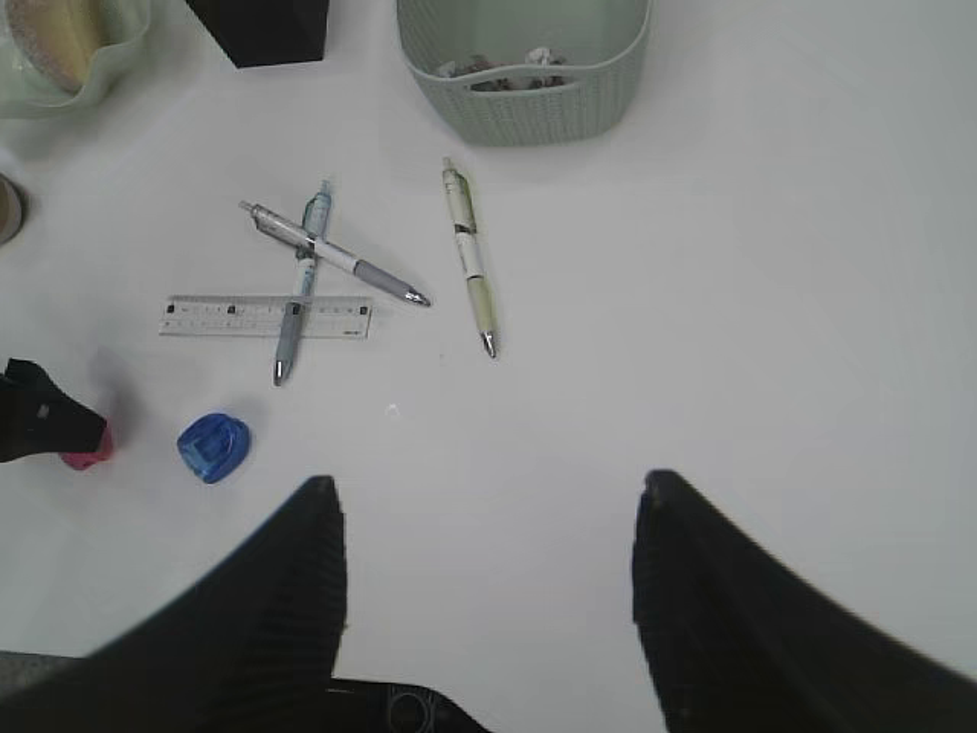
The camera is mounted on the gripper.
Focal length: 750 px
Prompt: At what distance from the camera does the ruler at (252, 316) appear?
1. 90.0 centimeters
2. 16.9 centimeters
3. 29.5 centimeters
4. 51.5 centimeters
Response: 4.

Prompt: How far does the ruler at (252, 316) sit to either side of the jaws?
1. left: 15.2 centimeters
2. right: 15.2 centimeters
Response: 1.

